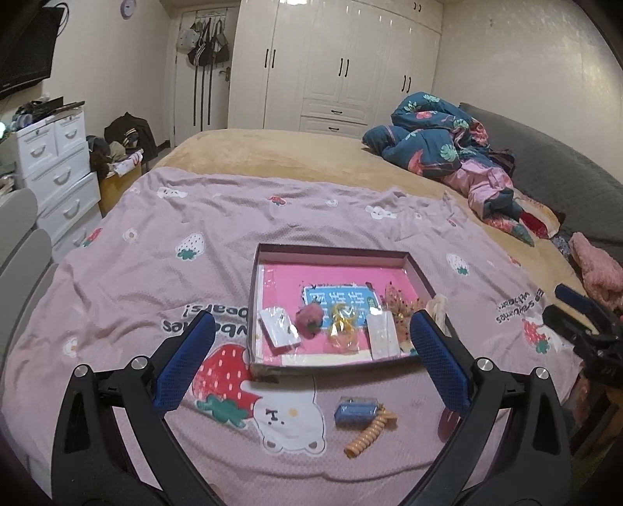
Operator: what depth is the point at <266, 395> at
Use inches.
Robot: Roughly 9.4 inches
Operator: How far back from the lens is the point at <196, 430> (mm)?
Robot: Roughly 181 millimeters
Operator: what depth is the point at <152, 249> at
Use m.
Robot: Roughly 0.382 meters
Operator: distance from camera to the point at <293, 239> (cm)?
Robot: Roughly 48.2 centimeters
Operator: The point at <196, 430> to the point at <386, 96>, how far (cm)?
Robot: Roughly 306.4 centimeters
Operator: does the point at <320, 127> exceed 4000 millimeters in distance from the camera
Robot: No
